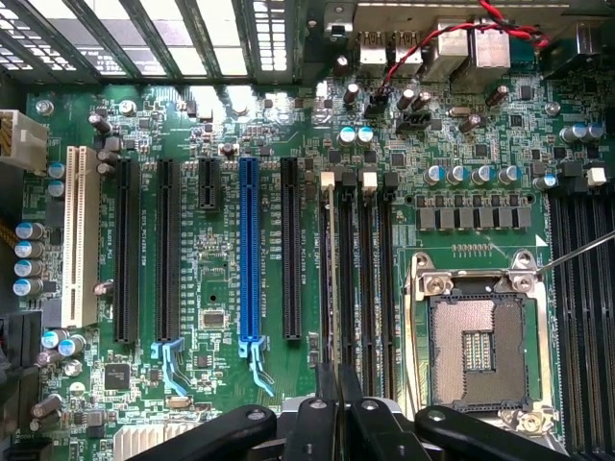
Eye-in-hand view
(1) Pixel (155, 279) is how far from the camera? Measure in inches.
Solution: 7.4 in
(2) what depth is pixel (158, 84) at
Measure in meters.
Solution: 0.199 m
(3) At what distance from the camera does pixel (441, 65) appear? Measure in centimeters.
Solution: 18.8 cm
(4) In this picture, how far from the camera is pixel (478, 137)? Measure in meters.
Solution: 0.205 m
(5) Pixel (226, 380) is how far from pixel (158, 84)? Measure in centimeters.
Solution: 15.8 cm
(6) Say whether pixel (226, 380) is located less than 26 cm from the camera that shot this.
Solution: Yes
